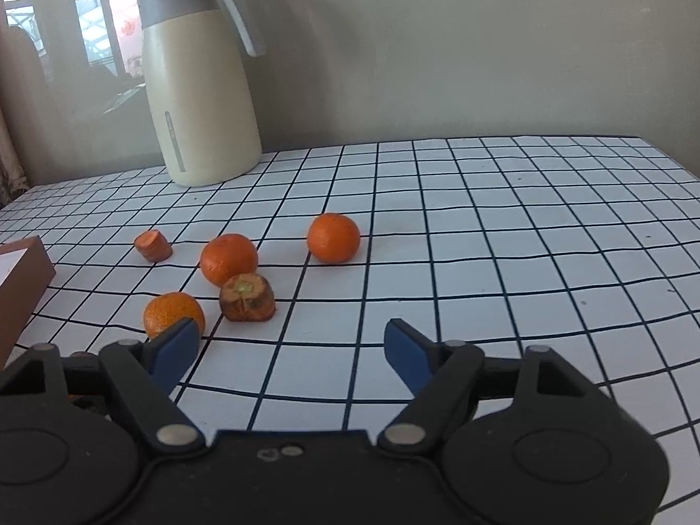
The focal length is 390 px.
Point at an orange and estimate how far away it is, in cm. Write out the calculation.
Location: (332, 233)
Opposite edges: (307, 235), (359, 241)
Size in pixels = √((359 − 307)² + (241 − 235)²) = 52 px
Real size ≈ 3.8 cm
Distance from the camera = focal length × real size ÷ size in pixels = 390 × 3.8 ÷ 52 = 28.5 cm
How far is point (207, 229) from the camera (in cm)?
37.6
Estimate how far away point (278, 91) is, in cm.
53.6
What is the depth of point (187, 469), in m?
0.049
